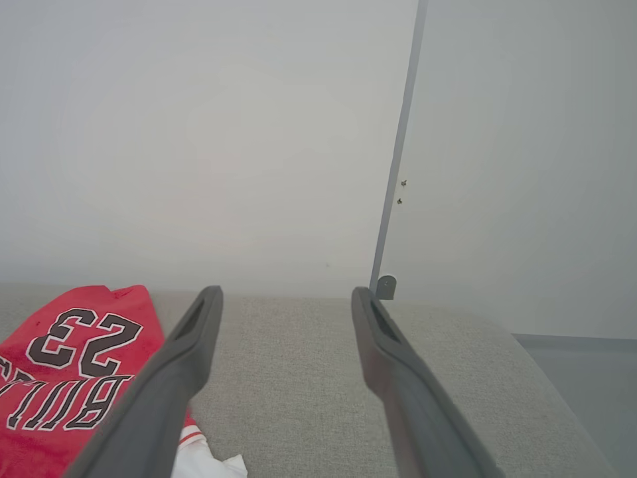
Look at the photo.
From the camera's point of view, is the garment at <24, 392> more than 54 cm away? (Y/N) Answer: N
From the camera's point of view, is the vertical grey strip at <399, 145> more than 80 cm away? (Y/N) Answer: N
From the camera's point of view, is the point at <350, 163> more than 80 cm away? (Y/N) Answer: N
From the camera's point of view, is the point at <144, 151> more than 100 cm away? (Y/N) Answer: N
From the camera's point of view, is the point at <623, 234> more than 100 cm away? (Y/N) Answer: N
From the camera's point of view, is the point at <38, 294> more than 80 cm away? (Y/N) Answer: N
